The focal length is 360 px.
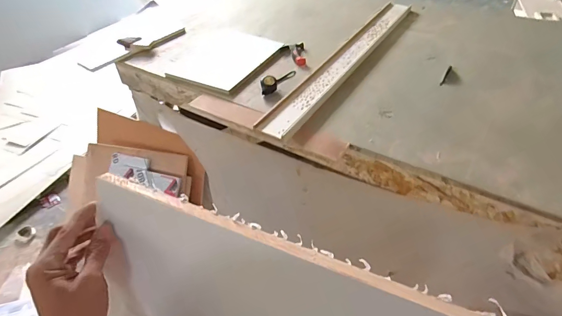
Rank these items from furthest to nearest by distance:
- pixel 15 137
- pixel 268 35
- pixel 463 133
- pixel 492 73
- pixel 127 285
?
pixel 15 137
pixel 268 35
pixel 492 73
pixel 463 133
pixel 127 285

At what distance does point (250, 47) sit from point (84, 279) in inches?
49.41

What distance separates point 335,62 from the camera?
1.33 m

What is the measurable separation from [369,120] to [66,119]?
1.97m

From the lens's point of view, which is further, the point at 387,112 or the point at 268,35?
the point at 268,35

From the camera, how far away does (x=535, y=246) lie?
3.008ft

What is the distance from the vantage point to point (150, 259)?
421 mm

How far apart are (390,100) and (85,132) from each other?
6.120ft

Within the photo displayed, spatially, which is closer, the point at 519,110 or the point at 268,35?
the point at 519,110

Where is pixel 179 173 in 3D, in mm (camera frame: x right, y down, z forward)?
(-442, 66, 1561)

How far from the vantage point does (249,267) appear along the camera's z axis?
0.39m

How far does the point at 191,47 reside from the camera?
1.48 m

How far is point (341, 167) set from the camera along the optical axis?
111.0 centimetres

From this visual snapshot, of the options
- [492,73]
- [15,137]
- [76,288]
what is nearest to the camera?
[76,288]

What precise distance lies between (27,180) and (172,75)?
1.10 m

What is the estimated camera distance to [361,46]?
1.40 metres

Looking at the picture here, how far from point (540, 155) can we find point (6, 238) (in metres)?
2.27

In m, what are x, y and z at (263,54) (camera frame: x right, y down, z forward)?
(-0.071, -0.425, 1.437)

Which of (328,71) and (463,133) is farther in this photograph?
(328,71)

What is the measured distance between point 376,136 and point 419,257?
621mm

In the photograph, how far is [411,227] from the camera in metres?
1.39

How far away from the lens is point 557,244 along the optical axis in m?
0.86

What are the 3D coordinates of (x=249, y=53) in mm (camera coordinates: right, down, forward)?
(-128, -433, 1450)
